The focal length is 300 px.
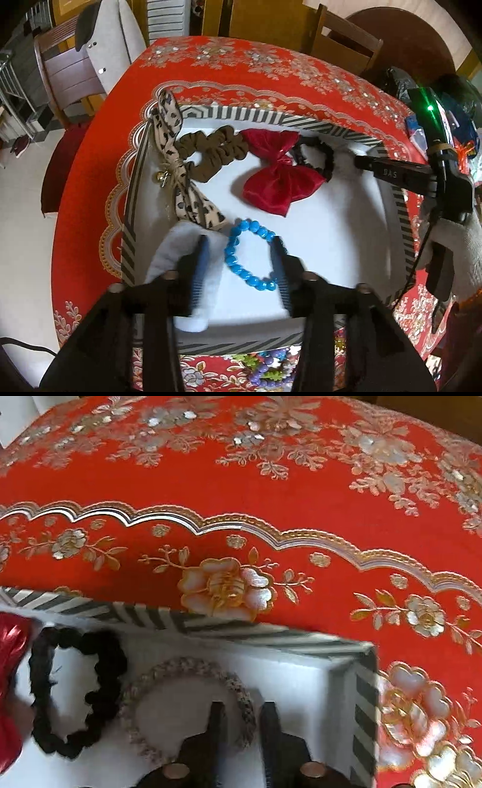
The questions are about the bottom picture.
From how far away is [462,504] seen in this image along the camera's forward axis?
210 millimetres

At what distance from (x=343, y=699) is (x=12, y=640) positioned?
0.545 feet

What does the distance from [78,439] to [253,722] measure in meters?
0.324

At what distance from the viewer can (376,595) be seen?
0.528 feet

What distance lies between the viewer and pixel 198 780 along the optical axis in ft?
0.231

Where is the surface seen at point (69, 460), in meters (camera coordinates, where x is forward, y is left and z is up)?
(0.242, 0.165, 0.136)

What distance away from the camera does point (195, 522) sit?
188mm

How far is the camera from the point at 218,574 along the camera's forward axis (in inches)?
6.61

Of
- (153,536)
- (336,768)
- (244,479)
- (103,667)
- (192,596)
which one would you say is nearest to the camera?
(336,768)

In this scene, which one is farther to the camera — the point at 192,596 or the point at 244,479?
the point at 244,479

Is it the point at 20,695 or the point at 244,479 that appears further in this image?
the point at 244,479

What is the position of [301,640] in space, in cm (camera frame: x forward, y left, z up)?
(11.2, -2.3, -1.8)

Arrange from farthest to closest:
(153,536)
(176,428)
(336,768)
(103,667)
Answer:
(176,428) → (153,536) → (103,667) → (336,768)

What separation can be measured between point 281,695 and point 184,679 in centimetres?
4.5

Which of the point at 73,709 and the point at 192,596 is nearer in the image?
the point at 73,709

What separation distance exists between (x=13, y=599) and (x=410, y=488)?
0.289 metres

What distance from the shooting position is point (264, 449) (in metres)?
0.230

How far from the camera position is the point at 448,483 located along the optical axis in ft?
0.736

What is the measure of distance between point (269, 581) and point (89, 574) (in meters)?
0.110

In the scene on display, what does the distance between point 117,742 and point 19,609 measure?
94 millimetres

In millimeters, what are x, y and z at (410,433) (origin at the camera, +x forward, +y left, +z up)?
(267, -188, 185)

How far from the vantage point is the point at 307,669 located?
0.438 feet

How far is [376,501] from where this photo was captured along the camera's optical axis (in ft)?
0.659
